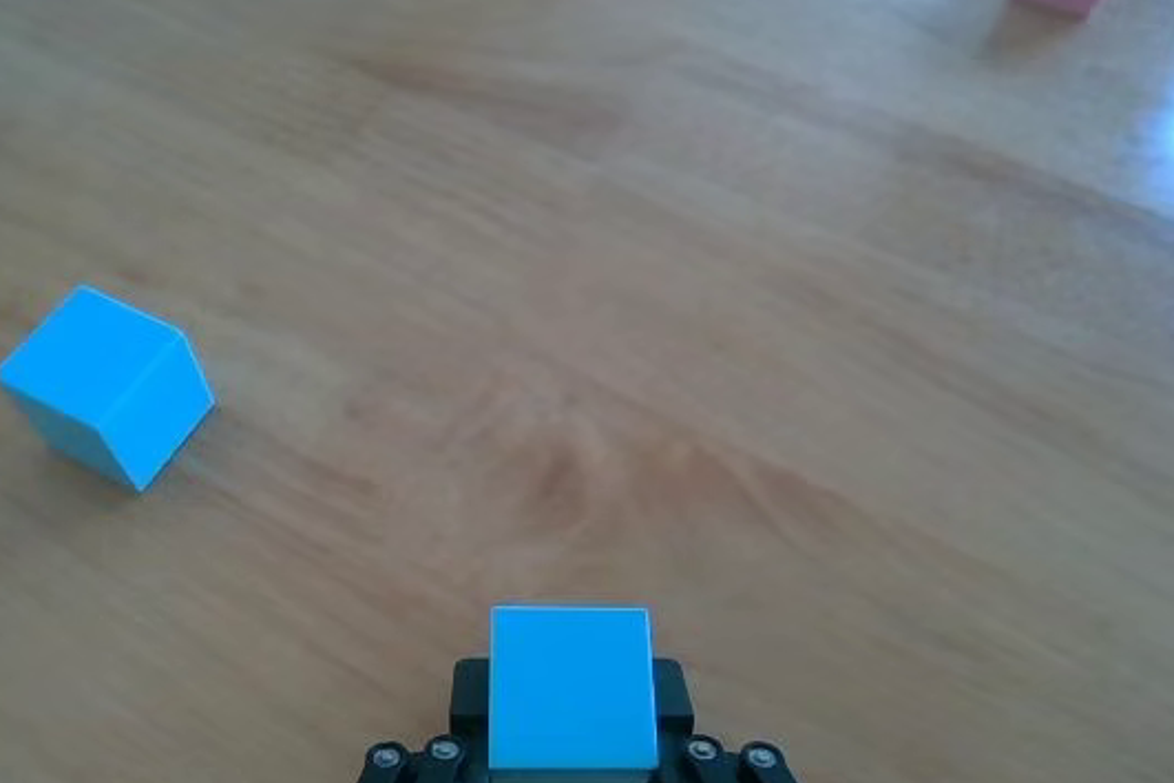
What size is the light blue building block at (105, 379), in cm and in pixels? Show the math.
Actual size ≈ 4.1 cm
Edge pixels: (42, 326), (181, 443)
Size in pixels = √((181 - 42)² + (443 - 326)²) = 182 px
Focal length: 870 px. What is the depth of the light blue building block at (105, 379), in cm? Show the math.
Distance from the camera = focal length · actual size / size in pixels = 870 · 4.1 / 182 = 19.6 cm
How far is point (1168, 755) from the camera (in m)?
0.191
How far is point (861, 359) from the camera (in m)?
0.243
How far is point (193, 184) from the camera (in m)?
0.266
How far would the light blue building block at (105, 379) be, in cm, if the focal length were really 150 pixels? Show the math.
Distance from the camera = focal length · actual size / size in pixels = 150 · 4.1 / 182 = 3.4 cm
